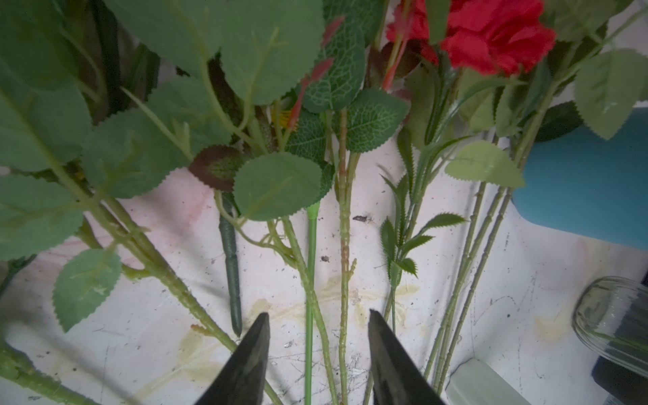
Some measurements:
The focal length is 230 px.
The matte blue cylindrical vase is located 0.210 m from the end effector's fingertips.
